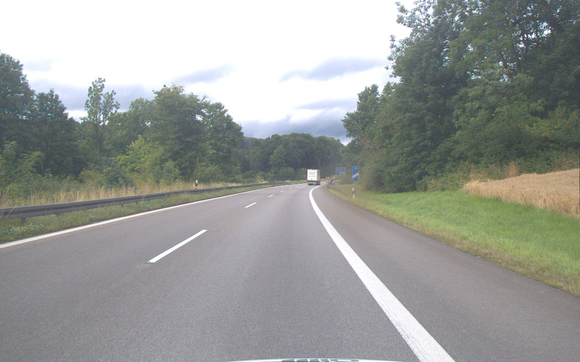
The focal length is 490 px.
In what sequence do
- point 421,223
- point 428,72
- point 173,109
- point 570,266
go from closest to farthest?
point 570,266
point 421,223
point 428,72
point 173,109

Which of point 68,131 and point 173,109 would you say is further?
point 68,131

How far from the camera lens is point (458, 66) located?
31376 mm

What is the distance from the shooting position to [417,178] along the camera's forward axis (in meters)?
38.0

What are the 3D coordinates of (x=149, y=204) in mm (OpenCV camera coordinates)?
(-7074, 1254, 23801)

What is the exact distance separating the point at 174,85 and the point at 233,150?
25895 millimetres

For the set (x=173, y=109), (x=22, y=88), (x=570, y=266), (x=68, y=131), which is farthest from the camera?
(x=68, y=131)

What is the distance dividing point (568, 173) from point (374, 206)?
9.51 metres

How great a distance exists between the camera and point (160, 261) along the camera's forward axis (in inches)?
354

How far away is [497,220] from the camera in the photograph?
14.3 metres

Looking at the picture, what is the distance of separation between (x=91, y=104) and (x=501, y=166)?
6480cm

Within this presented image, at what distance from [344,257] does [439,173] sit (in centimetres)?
2722

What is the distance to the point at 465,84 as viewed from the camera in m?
39.2

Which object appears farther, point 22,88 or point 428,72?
point 22,88

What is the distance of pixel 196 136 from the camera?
46.7 m

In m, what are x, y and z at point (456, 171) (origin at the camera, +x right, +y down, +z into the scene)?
(11.39, -0.43, 34.39)

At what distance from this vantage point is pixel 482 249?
1081 cm

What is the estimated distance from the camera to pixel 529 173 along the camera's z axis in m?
25.3

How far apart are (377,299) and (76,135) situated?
74.8m

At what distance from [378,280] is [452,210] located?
1114 centimetres

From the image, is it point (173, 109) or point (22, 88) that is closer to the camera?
point (173, 109)

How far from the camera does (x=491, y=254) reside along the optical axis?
10098 mm

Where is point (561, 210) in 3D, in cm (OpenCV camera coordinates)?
(840, 96, 1535)
